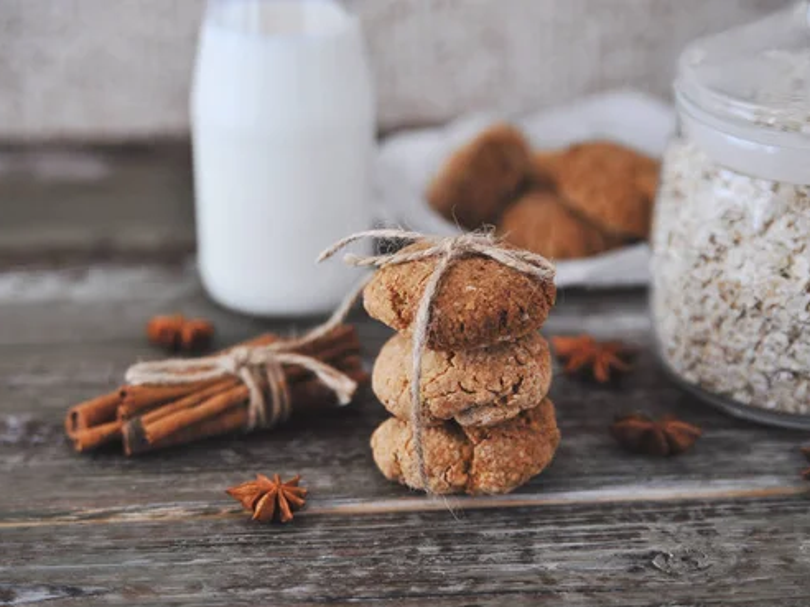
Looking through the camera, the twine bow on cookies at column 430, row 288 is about 401 millimetres away.
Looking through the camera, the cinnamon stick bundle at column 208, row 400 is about 463 millimetres away.
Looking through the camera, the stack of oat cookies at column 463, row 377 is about 415 millimetres away.
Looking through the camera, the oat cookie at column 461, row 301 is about 403 millimetres away.
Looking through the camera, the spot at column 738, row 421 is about 473 millimetres away.
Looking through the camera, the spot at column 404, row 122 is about 690 millimetres away.
